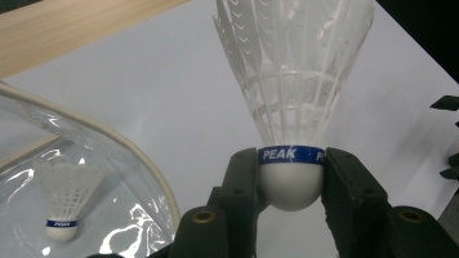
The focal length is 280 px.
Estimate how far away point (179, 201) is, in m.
0.330
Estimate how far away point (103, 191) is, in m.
0.311
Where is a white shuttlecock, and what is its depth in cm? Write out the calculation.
Pixel: (70, 181)
Edge pixels: (66, 239), (70, 162)
Span in pixels = √((70 - 66)² + (239 - 162)²) = 77 px
Physical span ≈ 8.2 cm
Distance from the camera = focal length × physical span / span in pixels = 280 × 8.2 / 77 = 29.8 cm
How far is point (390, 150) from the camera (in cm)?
43.8
